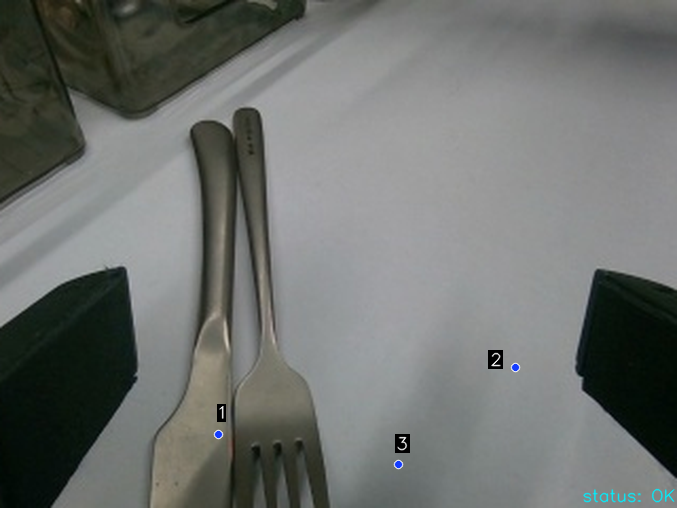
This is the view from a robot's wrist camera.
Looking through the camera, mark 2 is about 15 cm away.
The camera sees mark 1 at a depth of 13 cm.
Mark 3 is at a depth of 13 cm.
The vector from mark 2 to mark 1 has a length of 10 cm.
